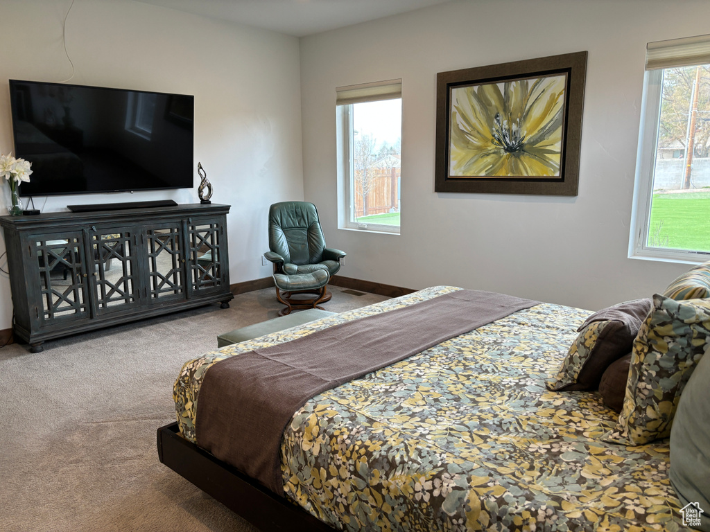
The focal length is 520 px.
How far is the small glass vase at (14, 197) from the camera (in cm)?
385.6
